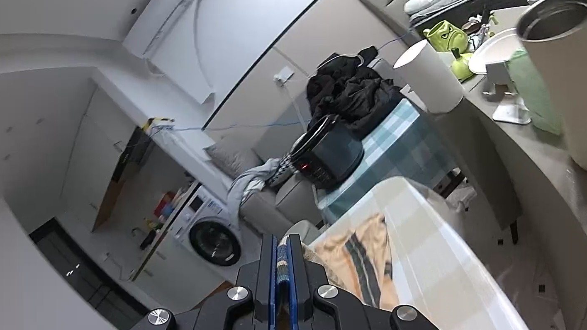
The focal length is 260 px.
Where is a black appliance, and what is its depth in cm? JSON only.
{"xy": [327, 153], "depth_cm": 99.8}
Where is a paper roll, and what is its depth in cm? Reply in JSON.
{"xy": [422, 69], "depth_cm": 38.7}
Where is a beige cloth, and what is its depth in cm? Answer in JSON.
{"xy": [357, 267], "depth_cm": 39.9}
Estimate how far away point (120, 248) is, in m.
2.821
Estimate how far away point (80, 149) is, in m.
2.313
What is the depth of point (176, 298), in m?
2.643
